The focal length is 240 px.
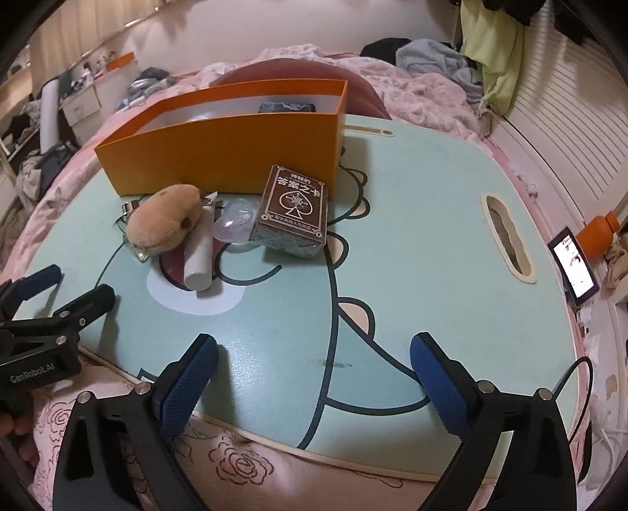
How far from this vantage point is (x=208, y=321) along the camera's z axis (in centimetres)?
12.1

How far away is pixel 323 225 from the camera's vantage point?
0.140m

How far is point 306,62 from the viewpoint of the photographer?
0.300 meters

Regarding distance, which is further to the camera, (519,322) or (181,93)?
(181,93)

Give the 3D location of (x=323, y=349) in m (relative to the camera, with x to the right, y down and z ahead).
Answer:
(0.005, 0.046, 0.112)

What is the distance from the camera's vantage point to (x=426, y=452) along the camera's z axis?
3.00 inches

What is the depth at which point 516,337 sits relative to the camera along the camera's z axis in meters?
0.110

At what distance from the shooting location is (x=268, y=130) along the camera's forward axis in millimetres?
139

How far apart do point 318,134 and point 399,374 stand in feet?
0.472

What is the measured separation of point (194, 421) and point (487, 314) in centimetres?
17.4

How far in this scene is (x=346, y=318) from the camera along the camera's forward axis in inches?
4.83

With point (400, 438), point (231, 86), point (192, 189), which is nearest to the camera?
point (400, 438)

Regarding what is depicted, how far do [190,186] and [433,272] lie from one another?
16.3 cm

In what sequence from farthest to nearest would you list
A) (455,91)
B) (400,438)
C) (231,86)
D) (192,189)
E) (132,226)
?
(455,91) > (231,86) > (192,189) > (132,226) > (400,438)

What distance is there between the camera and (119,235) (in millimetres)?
165

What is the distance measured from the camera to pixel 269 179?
145mm

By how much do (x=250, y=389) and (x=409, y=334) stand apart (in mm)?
85

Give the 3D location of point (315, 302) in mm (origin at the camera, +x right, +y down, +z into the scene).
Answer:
(1, 25, 129)

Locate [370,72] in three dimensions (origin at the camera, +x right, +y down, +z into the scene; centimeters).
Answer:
(22.5, -73.4, 75.1)

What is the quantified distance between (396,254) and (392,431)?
4.09 inches

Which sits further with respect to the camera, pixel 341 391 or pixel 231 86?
pixel 231 86

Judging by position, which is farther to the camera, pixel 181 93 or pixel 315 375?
pixel 181 93

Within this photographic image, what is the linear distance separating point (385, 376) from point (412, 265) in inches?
2.81
